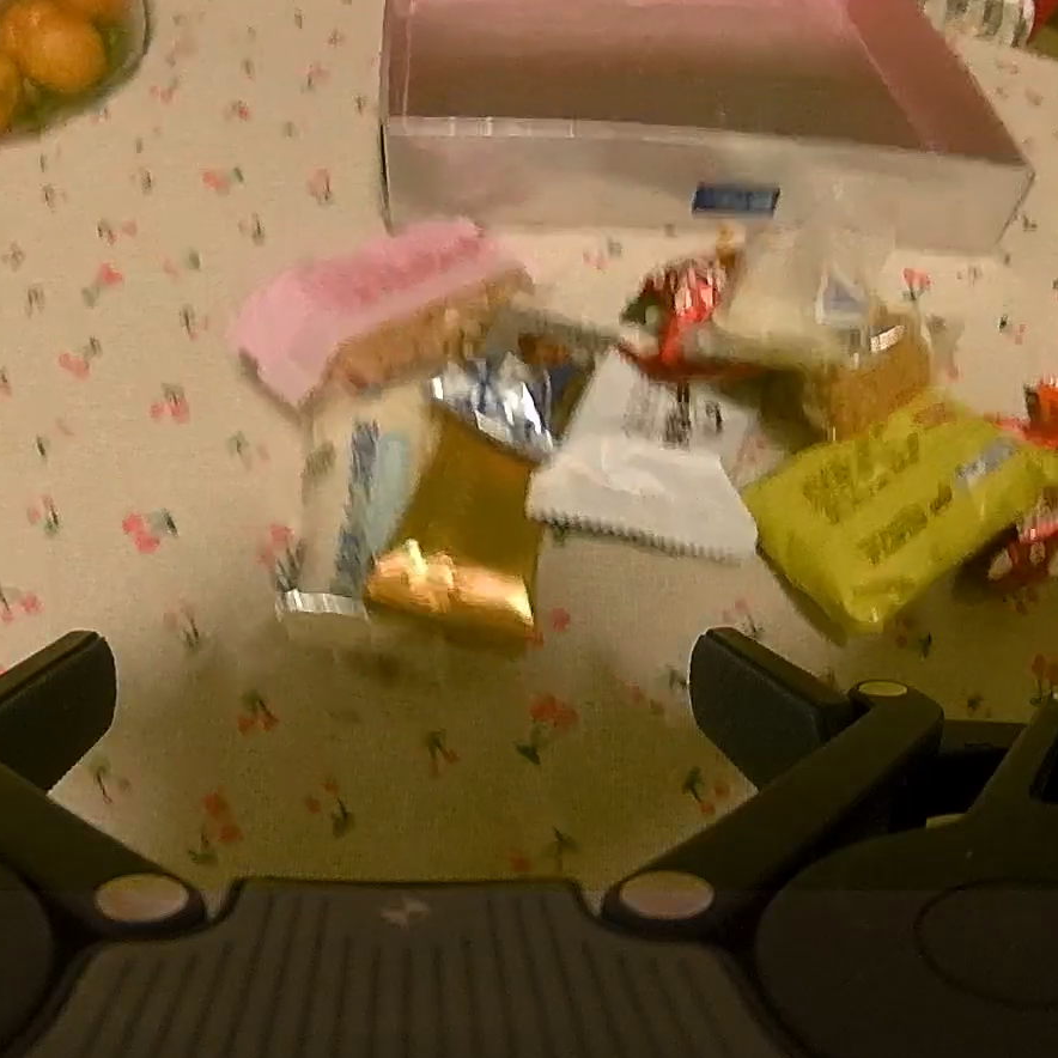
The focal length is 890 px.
1. Would 'it's to the left of the white packet at (645, 456)' be a correct hint for locating the pink snack packet at (365, 316) in this photo?
yes
2. Scanning the image from right to left, is the pink snack packet at (365, 316) passed before the white packet at (645, 456)?
no
